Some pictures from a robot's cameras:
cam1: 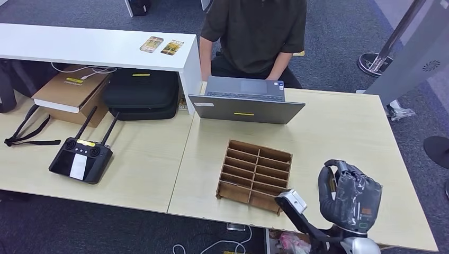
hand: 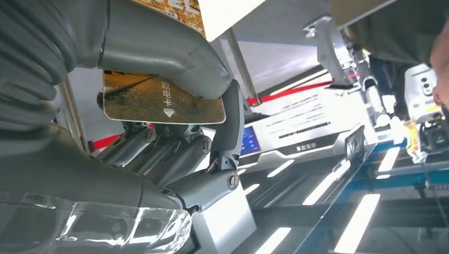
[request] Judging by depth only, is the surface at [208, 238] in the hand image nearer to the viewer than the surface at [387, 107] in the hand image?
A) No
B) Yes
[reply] A
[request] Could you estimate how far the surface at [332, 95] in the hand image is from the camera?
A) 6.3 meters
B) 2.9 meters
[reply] A
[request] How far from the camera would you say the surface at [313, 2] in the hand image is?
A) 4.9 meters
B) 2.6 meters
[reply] B
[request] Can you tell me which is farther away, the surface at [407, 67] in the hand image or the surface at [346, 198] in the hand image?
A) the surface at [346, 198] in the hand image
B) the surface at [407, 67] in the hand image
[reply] A
